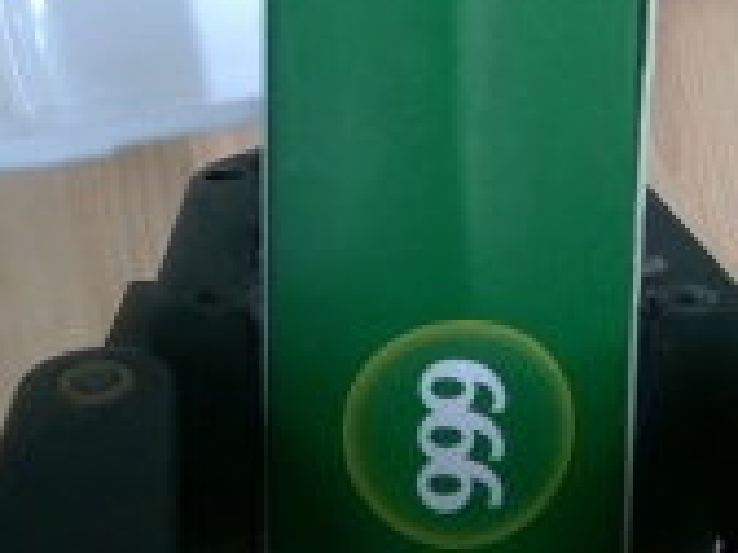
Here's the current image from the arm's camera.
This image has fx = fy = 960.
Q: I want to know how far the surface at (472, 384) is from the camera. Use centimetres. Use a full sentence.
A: The surface at (472, 384) appears at a camera distance of 7.5 centimeters.
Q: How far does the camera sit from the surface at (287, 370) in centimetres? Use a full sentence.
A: Relative to the camera, the surface at (287, 370) sits at a depth of 7.7 centimeters.
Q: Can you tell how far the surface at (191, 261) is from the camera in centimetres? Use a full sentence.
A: Seen from the camera, the surface at (191, 261) lies at a depth of 9.1 centimeters.
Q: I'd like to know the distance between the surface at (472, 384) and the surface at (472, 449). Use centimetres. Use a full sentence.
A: The surface at (472, 449) lies at a distance from the surface at (472, 384) of about 0.5 centimeters.
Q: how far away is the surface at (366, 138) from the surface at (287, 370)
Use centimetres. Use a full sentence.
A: The straight-line distance between the surface at (287, 370) and the surface at (366, 138) is 2.0 centimeters.
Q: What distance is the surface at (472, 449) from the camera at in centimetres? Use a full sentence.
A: The surface at (472, 449) sits 7.6 centimeters from the camera.
